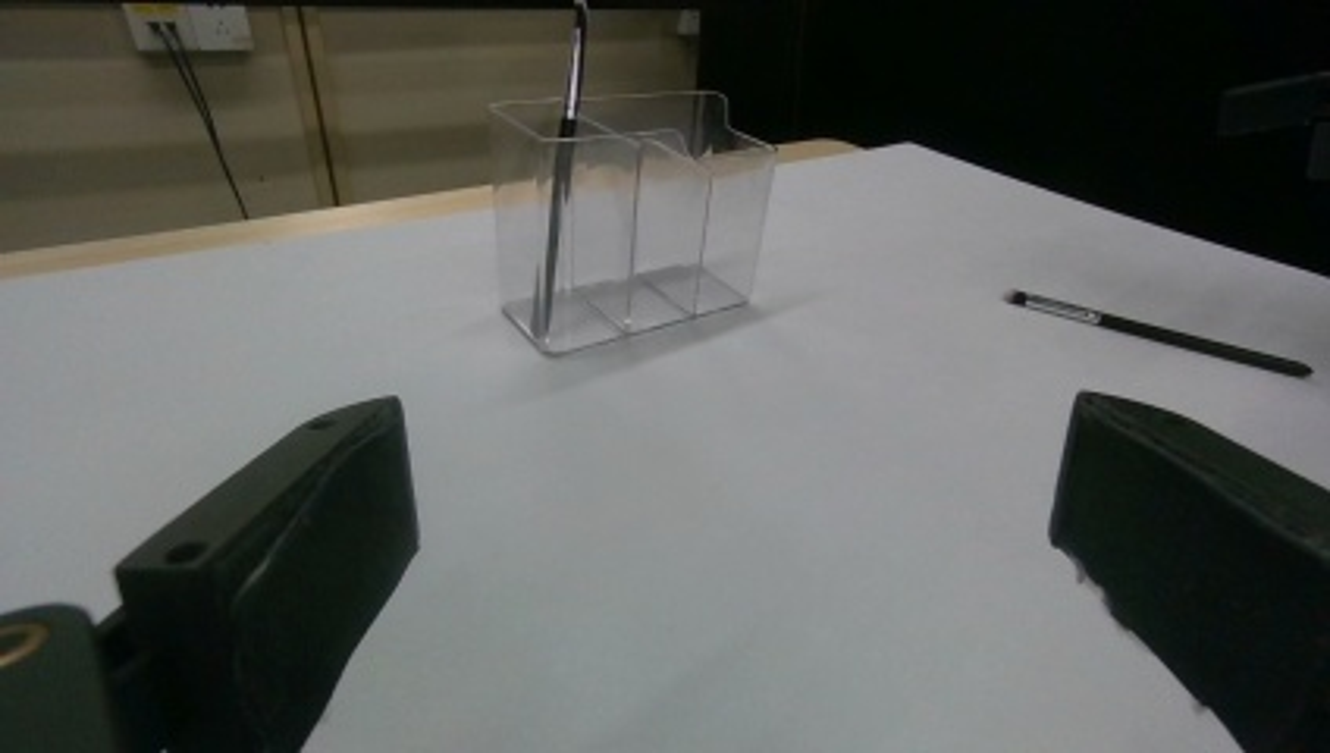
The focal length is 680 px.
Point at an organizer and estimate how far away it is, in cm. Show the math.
Pixel: (628, 243)
Opposite edges: (495, 229), (765, 214)
Size in the image = √((765 - 495)² + (229 - 214)²) = 270 px
True size ≈ 13.3 cm
Depth = focal length × true size / size in the image = 680 × 13.3 / 270 = 33.5 cm
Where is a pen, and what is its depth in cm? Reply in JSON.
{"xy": [1074, 312], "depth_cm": 39.8}
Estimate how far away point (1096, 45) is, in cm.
97.9
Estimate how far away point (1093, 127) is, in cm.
101.0
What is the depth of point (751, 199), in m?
0.34
